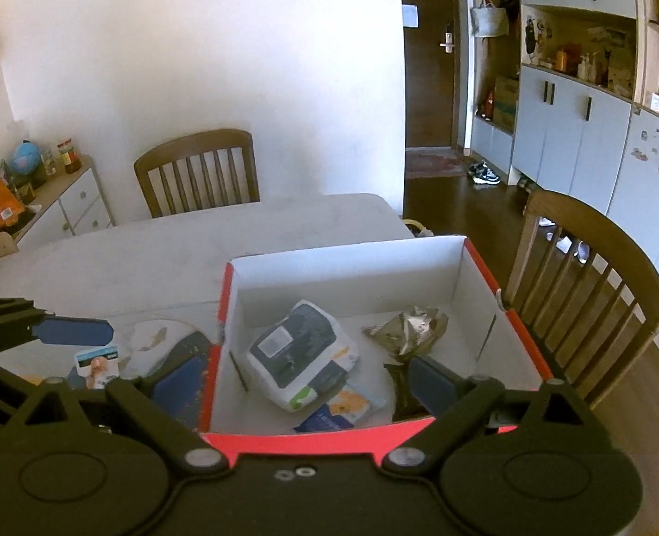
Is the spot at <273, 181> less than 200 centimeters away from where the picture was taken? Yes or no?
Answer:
yes
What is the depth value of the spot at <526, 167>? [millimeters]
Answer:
2129
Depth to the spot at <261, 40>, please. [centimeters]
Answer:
101.2
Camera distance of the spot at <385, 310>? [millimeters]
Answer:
439
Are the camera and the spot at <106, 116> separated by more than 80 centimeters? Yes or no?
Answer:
yes
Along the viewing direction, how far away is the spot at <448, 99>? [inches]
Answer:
108.1
